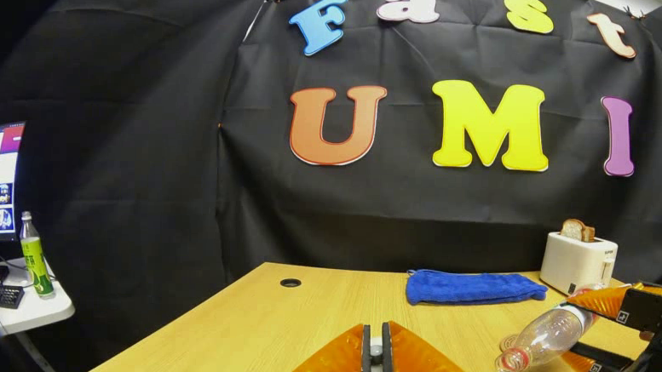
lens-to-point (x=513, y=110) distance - 62.8 centimeters
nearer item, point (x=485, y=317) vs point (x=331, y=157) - Point (x=485, y=317)
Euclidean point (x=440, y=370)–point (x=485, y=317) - 45.8 centimeters
